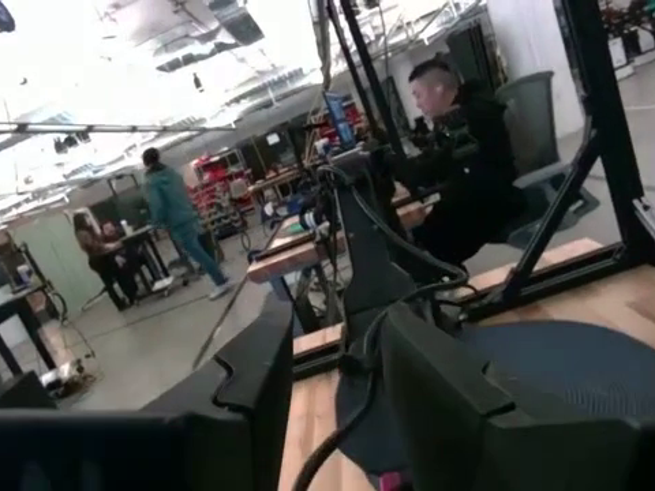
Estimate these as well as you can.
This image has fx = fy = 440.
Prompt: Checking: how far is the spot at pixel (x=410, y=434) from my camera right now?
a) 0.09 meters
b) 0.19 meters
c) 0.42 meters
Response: a)

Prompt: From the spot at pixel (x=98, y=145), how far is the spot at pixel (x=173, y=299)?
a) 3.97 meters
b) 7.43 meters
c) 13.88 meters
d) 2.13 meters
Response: d)

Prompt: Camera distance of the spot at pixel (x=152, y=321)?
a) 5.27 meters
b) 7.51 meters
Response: a)

